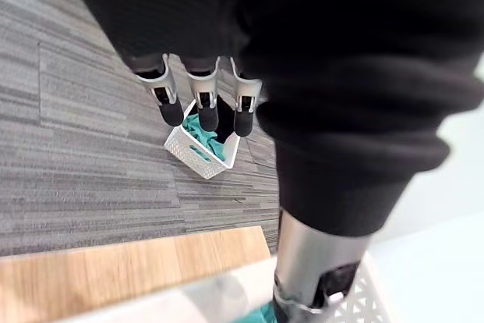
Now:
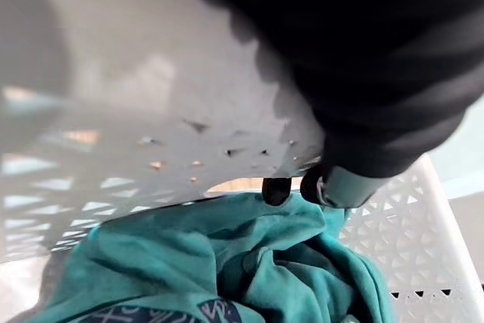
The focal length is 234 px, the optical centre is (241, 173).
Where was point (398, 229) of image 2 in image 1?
out of view
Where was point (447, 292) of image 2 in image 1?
out of view
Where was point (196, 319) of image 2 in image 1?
out of view
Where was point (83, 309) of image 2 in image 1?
out of view
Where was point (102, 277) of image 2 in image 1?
out of view
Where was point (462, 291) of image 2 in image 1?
out of view
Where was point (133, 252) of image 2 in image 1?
out of view
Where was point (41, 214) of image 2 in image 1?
out of view
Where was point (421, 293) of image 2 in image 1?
out of view
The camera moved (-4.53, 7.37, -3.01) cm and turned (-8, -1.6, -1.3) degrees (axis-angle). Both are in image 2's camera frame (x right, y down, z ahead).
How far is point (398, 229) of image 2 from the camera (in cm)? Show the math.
Match in image 1: out of view, so can't triangulate
Depth ~ 18.8 cm
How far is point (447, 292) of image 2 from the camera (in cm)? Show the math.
Match in image 1: out of view, so can't triangulate
Depth ~ 16.8 cm
